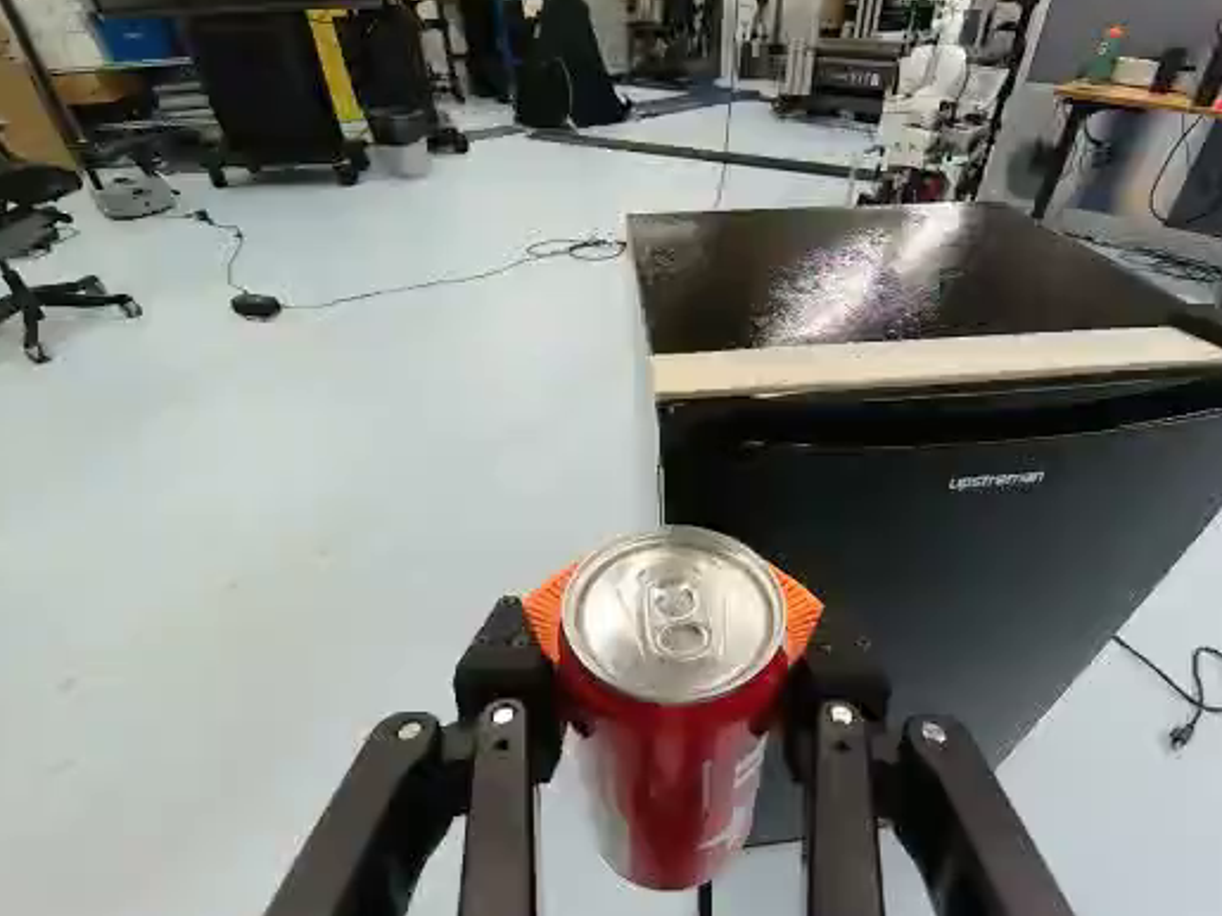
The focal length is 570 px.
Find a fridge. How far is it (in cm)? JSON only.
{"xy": [964, 575], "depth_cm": 47.1}
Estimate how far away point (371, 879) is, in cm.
9.8
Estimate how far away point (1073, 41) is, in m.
2.691
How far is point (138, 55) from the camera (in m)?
3.941
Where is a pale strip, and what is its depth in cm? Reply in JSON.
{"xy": [940, 359], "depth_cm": 40.5}
